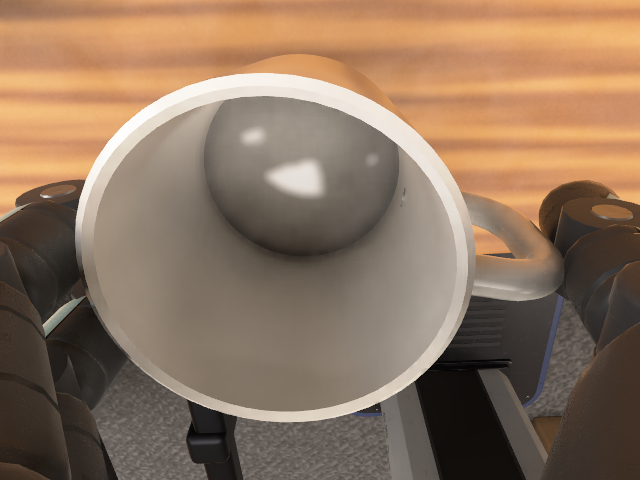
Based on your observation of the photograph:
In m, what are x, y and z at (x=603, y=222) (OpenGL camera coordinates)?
(0.075, 0.005, -0.116)

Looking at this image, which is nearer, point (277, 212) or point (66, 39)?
point (277, 212)

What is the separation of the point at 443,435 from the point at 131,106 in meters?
0.81

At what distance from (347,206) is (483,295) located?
3.14 inches

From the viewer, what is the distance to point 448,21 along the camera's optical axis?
0.726 ft

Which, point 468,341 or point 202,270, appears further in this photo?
point 468,341

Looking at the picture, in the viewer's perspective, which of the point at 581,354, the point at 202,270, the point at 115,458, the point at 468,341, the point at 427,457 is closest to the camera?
the point at 202,270

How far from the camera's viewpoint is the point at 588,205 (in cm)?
12.6

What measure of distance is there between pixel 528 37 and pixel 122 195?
21.7 cm

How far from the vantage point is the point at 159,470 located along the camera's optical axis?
155.6 centimetres

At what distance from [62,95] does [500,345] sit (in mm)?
955

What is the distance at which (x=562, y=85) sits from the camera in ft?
0.77

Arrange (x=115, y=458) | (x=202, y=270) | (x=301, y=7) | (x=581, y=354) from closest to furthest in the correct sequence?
(x=202, y=270) < (x=301, y=7) < (x=581, y=354) < (x=115, y=458)

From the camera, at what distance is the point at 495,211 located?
5.92 inches

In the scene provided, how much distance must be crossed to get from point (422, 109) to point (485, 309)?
770 millimetres

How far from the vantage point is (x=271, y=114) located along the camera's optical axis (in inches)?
6.52

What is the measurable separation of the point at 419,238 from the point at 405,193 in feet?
0.10

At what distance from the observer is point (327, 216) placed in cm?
18.4

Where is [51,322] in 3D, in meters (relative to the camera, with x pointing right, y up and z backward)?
(-0.073, -0.022, -0.118)

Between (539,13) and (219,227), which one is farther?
(539,13)

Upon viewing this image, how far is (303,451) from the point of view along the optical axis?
4.952 feet

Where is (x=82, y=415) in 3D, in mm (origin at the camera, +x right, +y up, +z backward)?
(-52, -38, -95)

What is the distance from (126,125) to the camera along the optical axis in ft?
0.28
